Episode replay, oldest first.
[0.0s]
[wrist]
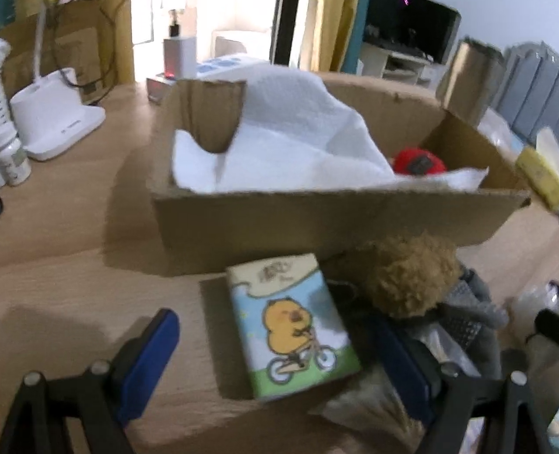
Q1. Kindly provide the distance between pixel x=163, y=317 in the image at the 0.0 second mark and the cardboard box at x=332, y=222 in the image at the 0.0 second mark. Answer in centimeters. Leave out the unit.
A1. 8.3

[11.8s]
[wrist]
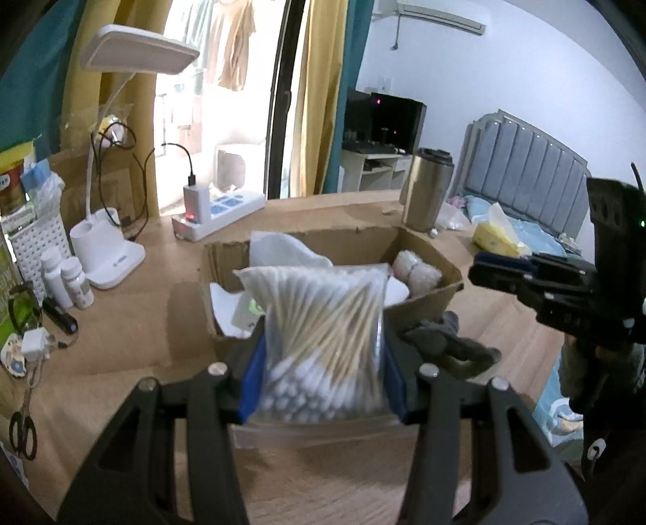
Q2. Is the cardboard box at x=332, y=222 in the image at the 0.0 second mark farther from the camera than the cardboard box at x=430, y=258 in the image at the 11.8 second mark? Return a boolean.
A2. False

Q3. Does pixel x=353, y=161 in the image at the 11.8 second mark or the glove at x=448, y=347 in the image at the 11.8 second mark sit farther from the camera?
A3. pixel x=353, y=161 in the image at the 11.8 second mark

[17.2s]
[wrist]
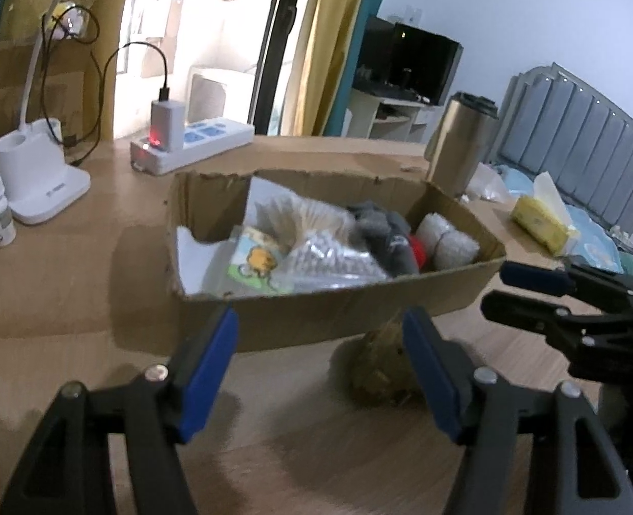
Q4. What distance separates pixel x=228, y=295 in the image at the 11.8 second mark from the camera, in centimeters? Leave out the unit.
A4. 24.1

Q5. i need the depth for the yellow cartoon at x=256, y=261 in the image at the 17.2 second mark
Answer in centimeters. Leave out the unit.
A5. 20.0

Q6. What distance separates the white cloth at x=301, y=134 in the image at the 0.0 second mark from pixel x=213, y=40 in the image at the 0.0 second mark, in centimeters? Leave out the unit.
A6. 250.5

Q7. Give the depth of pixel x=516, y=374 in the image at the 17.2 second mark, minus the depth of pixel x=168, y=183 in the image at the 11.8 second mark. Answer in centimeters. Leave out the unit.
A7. -170.5

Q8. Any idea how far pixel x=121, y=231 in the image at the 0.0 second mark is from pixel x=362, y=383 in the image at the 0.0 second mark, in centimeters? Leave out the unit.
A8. 16.5

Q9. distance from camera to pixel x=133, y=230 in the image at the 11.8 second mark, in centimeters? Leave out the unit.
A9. 34.8

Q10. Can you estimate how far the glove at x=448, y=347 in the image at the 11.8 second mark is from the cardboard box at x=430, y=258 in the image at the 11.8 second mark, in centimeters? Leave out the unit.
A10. 13.3

